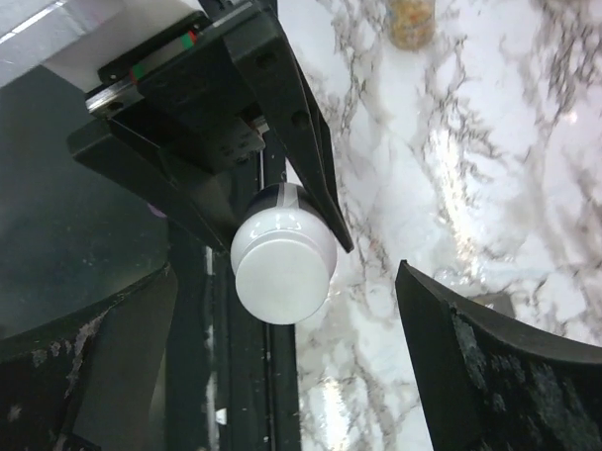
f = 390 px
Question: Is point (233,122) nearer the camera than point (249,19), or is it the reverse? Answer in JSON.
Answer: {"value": "point (249,19)"}

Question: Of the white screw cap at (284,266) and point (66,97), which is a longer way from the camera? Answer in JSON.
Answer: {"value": "point (66,97)"}

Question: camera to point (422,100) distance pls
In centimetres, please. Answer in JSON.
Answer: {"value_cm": 43.0}

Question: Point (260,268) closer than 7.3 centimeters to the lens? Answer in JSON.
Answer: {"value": false}

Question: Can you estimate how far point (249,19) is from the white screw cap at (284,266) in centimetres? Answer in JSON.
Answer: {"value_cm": 9.4}

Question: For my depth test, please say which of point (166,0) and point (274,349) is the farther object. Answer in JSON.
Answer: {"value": "point (274,349)"}

